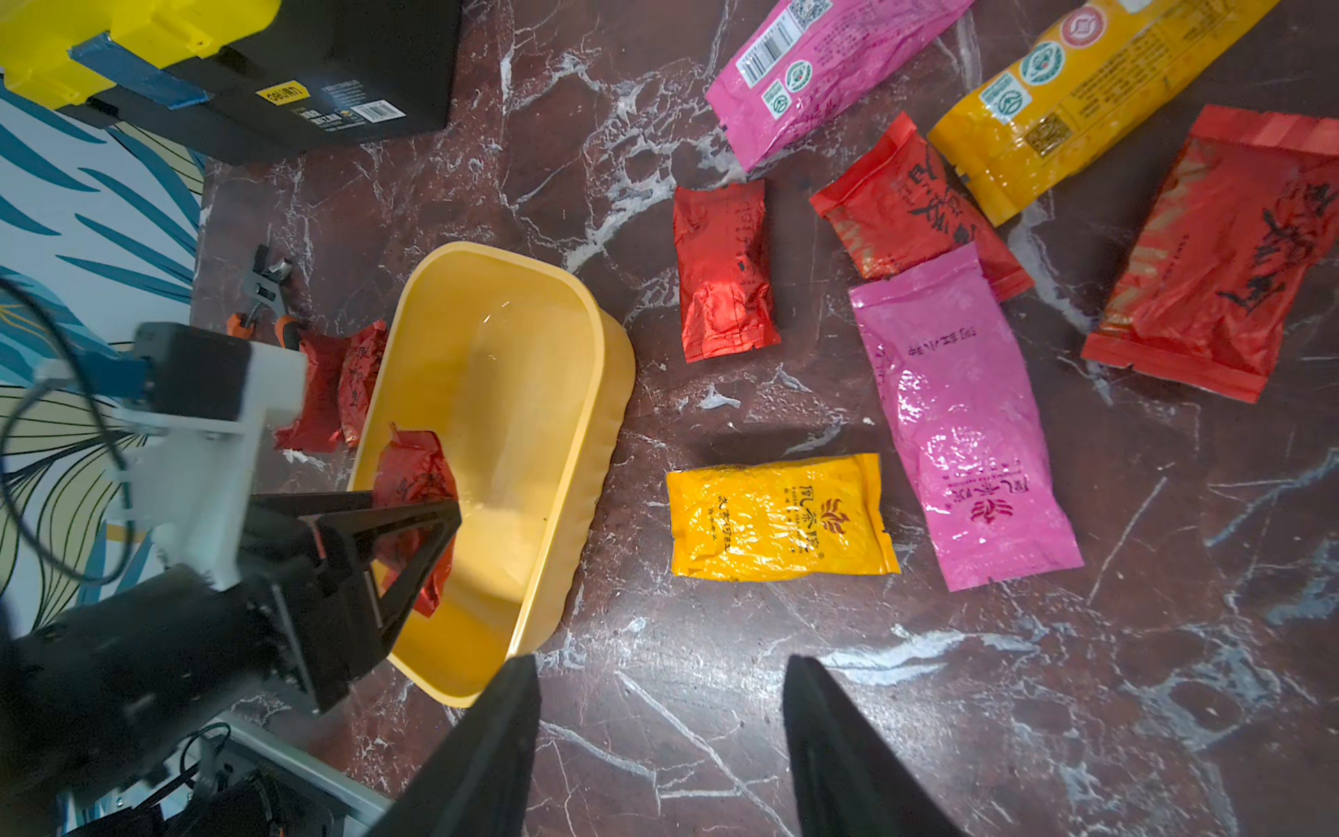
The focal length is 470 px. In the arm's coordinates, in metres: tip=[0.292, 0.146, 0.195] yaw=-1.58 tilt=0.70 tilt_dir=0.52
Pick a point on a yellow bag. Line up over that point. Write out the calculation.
Yellow bag: at (778, 521)
Where the gripper would land: (779, 560)
Gap right in the picture: about 0.000 m
Gap up in the picture: about 0.018 m
Picture right, in the arm's axes = (cos(yaw), sin(yaw)) = (cos(-1.58), sin(-1.58)) = (-0.009, -1.000)
Picture up, in the arm's axes = (-sin(yaw), cos(yaw)) = (1.000, -0.009)
Move = gap right * picture right + gap up * picture up = 0.000 * (-0.009, -1.000) + 0.018 * (1.000, -0.009) = (0.018, 0.000) m
New position = tip + move = (0.292, 0.146) + (0.018, 0.000) = (0.310, 0.146) m
Length of the move = sqrt(0.018^2 + 0.000^2) = 0.018 m
Lined up before moving (within 0.02 m)? 0.018 < 0.02, so yes
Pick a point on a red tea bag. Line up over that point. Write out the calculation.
Red tea bag: at (718, 219)
Where the gripper would land: (779, 560)
Gap right in the picture: about -0.030 m
Gap up in the picture: about 0.173 m
Picture right, in the arm's axes = (cos(yaw), sin(yaw)) = (cos(-1.58), sin(-1.58)) = (-0.009, -1.000)
Picture up, in the arm's axes = (-sin(yaw), cos(yaw)) = (1.000, -0.009)
Move = gap right * picture right + gap up * picture up = -0.030 * (-0.009, -1.000) + 0.173 * (1.000, -0.009) = (0.173, 0.028) m
New position = tip + move = (0.292, 0.146) + (0.173, 0.028) = (0.465, 0.174) m
Length of the move = sqrt(0.173^2 + 0.028^2) = 0.175 m
Lined up before moving (within 0.02 m)? 0.175 >= 0.02, so no
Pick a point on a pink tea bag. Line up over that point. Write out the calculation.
Pink tea bag: at (955, 390)
Where the gripper would land: (779, 560)
Gap right in the picture: about 0.077 m
Gap up in the picture: about 0.074 m
Picture right, in the arm's axes = (cos(yaw), sin(yaw)) = (cos(-1.58), sin(-1.58)) = (-0.009, -1.000)
Picture up, in the arm's axes = (-sin(yaw), cos(yaw)) = (1.000, -0.009)
Move = gap right * picture right + gap up * picture up = 0.077 * (-0.009, -1.000) + 0.074 * (1.000, -0.009) = (0.073, -0.078) m
New position = tip + move = (0.292, 0.146) + (0.073, -0.078) = (0.365, 0.068) m
Length of the move = sqrt(0.073^2 + (-0.078)^2) = 0.107 m
Lined up before moving (within 0.02 m)? 0.107 >= 0.02, so no
